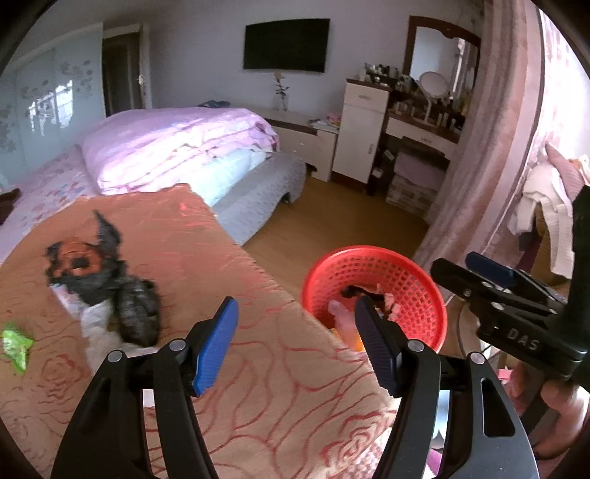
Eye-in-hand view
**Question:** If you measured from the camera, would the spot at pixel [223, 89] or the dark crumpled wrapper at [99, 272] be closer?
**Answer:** dark crumpled wrapper at [99, 272]

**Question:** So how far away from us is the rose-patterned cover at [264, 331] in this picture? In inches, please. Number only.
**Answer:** 7.1

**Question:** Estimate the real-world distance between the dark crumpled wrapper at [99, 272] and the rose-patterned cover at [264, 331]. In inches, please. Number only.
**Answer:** 5.5

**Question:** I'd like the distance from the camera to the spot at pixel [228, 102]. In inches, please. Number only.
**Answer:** 82.4

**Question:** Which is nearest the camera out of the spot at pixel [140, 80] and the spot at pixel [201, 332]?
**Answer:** spot at pixel [201, 332]

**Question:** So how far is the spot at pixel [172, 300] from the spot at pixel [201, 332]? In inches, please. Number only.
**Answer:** 5.3

